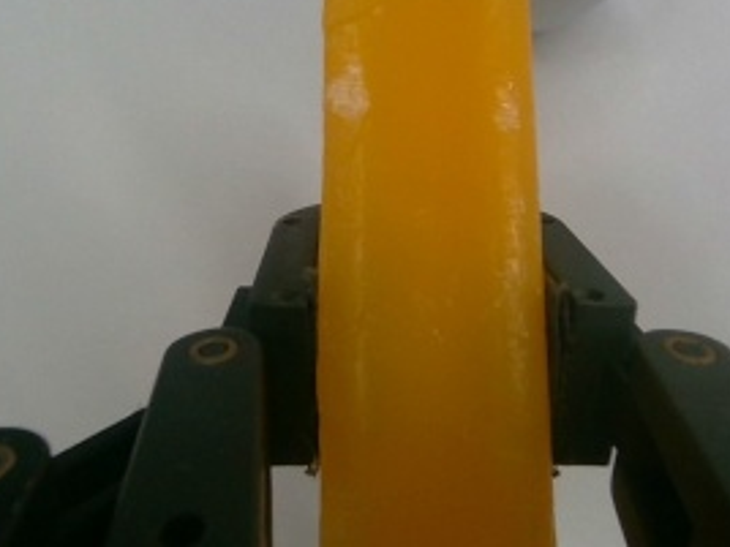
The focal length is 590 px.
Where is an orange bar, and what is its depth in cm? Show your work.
Location: (431, 306)
Opposite edges: (321, 228), (536, 224)
Apparent size = sqrt((536 - 321)^2 + (228 - 224)^2) = 215 px
Real size ≈ 3.0 cm
Distance from the camera = focal length * real size / apparent size = 590 * 3.0 / 215 = 8.2 cm
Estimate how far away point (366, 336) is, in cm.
7.8
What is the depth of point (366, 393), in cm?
7.7
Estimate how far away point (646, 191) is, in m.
0.222
